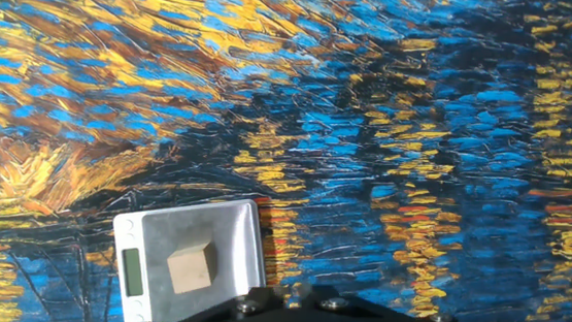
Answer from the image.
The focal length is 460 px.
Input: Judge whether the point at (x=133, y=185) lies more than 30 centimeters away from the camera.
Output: yes
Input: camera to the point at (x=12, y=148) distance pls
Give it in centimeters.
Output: 41.4 centimeters
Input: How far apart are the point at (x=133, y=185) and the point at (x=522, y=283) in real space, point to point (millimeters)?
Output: 358 millimeters
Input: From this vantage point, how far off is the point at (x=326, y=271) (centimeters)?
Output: 41.4 centimeters
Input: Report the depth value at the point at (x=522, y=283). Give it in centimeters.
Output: 41.5 centimeters
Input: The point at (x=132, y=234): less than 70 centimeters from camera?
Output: yes
